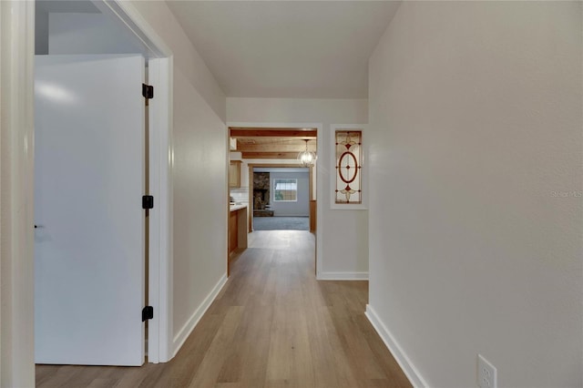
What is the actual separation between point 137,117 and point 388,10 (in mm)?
1765

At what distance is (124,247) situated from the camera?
1612mm

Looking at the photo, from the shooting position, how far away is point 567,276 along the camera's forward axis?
0.69 metres

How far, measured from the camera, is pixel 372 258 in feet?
7.33

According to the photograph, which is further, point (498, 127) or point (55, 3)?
point (55, 3)

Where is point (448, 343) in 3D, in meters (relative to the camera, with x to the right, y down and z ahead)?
(0.71, 0.67, 1.18)

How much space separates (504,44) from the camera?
2.86 ft

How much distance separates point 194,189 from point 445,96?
74.0 inches

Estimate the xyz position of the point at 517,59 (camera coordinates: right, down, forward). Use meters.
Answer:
(0.71, -0.42, 0.82)

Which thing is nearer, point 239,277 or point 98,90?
point 98,90

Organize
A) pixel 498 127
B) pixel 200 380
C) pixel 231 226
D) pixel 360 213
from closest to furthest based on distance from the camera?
pixel 498 127, pixel 200 380, pixel 360 213, pixel 231 226

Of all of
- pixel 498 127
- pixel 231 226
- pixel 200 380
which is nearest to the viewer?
pixel 498 127

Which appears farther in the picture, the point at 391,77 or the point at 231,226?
the point at 231,226

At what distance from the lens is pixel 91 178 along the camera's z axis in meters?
1.61

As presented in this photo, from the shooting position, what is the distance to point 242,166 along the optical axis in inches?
300

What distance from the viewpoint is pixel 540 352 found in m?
0.77

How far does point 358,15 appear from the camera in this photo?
5.88ft

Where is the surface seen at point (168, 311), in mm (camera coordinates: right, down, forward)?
(-797, 761, 1699)

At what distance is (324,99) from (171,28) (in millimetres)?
2059

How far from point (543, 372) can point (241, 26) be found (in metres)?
2.37

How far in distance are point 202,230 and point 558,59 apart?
7.93ft

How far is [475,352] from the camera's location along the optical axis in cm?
102

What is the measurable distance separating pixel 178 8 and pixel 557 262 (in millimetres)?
2280
